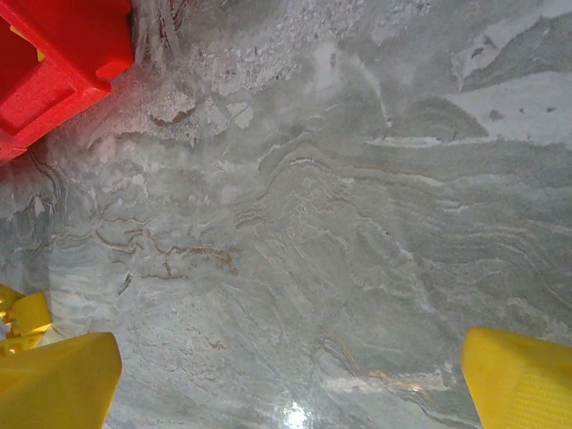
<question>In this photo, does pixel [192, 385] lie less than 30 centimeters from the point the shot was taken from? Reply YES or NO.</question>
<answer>YES</answer>
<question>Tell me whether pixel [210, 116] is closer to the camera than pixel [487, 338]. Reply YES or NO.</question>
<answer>NO</answer>
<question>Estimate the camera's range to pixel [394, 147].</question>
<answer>about 12.2 centimeters</answer>
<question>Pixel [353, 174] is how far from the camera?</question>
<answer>about 13.2 centimeters</answer>
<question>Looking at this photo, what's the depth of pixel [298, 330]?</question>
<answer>about 15.3 centimeters</answer>
